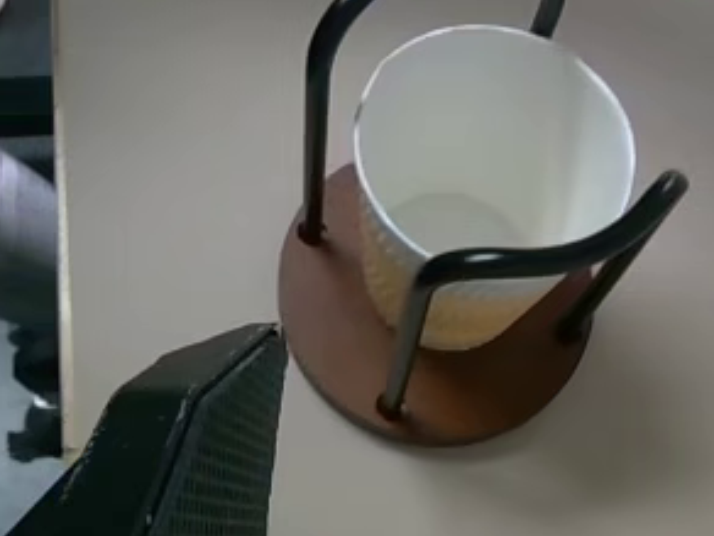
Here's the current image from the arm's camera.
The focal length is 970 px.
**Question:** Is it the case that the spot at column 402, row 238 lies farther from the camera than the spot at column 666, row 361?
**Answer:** No.

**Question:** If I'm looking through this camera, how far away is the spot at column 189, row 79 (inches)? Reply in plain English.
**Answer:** Along the camera's viewing axis, the spot at column 189, row 79 is 13.6 in out.

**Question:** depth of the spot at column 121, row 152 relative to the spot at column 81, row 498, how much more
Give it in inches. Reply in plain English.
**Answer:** Along the depth axis, the spot at column 121, row 152 lies beyond the spot at column 81, row 498 by 10.4 in.

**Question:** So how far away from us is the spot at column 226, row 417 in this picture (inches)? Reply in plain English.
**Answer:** From the lens, the spot at column 226, row 417 is about 3.3 in away.

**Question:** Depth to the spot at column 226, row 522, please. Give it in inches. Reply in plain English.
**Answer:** The estimated depth of the spot at column 226, row 522 from the camera is 3.2 in.

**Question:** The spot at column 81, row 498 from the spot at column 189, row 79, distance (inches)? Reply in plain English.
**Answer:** The Euclidean distance from the spot at column 81, row 498 to the spot at column 189, row 79 measures 11.5 in.

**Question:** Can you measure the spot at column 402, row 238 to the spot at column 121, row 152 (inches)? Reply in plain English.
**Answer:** The estimated distance from the spot at column 121, row 152 to the spot at column 402, row 238 is 5.7 in.

